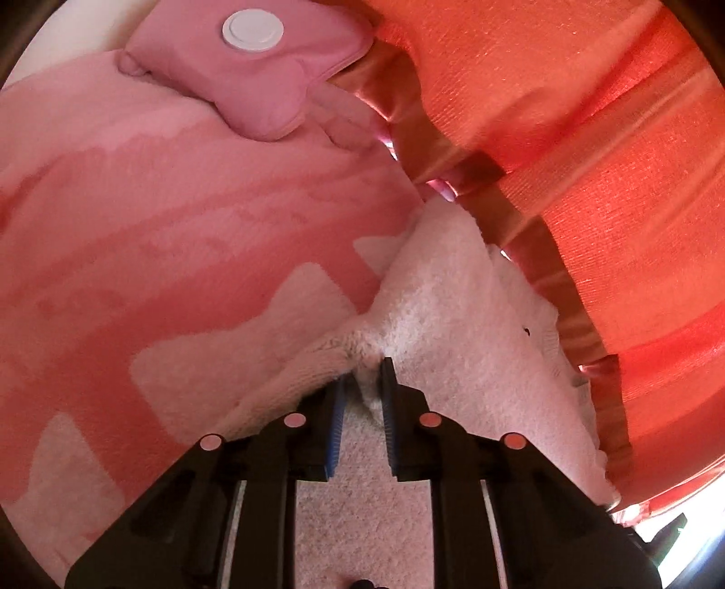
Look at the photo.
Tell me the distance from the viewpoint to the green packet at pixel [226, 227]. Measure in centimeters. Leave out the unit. no green packet visible
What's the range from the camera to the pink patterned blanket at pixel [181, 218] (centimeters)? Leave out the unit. 10.4
